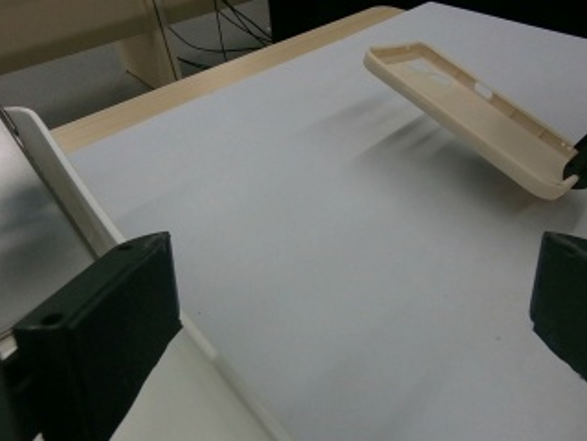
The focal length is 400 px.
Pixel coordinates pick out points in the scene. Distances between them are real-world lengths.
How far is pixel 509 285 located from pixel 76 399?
0.231 meters

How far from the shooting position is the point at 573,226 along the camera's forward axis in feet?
0.840

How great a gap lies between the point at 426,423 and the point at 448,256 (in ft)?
0.346

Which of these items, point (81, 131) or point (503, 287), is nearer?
point (503, 287)

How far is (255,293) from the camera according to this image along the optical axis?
0.786ft

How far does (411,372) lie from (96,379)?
167mm

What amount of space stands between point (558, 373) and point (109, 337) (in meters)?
0.210

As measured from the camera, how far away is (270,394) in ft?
0.639

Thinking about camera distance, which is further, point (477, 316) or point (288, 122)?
point (288, 122)

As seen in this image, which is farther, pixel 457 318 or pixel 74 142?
pixel 74 142

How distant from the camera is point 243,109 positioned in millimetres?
402

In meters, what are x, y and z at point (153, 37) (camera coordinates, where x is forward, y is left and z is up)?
(1.611, 0.554, 0.726)

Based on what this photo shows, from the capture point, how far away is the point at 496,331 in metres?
0.208

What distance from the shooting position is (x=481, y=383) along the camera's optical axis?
0.189 m

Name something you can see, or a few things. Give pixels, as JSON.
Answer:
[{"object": "tray wall", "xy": [72, 195]}]

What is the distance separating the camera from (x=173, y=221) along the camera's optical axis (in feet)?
0.953

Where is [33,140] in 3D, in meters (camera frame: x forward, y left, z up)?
(0.222, 0.139, 0.043)

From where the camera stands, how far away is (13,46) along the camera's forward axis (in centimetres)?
135.5
